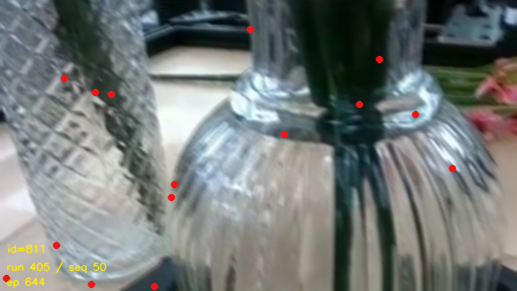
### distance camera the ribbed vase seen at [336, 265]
2.9 inches

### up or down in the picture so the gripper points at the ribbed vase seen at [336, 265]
Up

